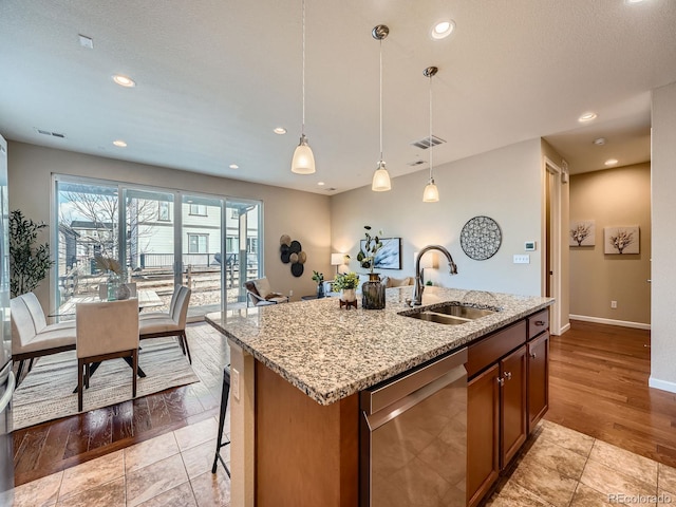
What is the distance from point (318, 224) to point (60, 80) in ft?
17.5

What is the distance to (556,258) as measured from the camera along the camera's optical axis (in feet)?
14.6

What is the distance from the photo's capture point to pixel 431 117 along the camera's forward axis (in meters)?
3.26

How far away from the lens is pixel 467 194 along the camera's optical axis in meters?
4.64

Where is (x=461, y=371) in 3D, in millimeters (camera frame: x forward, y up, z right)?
(1192, -498, 520)

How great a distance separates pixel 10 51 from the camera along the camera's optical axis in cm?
214

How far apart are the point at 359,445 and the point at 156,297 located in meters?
5.05

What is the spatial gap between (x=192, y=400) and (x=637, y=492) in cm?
313

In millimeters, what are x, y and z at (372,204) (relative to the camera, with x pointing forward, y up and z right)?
(6469, 1127, 787)

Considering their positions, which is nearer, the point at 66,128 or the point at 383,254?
the point at 66,128

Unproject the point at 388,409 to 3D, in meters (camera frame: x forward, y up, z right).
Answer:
(0.90, -0.50, 0.16)

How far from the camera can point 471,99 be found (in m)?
2.88

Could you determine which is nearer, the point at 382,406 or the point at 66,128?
the point at 382,406

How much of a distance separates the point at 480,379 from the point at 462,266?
3.70 meters

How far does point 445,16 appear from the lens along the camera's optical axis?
1.85 metres

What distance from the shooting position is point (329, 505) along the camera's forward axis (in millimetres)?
850

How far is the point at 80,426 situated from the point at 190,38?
303 cm

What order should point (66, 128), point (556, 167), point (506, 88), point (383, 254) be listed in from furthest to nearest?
point (383, 254), point (556, 167), point (66, 128), point (506, 88)

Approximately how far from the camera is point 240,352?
126 cm

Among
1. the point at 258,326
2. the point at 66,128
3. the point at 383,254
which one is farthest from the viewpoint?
the point at 383,254

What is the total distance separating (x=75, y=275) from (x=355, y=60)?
5273 mm

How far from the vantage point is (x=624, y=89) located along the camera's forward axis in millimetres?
2660

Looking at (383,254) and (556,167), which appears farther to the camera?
(383,254)
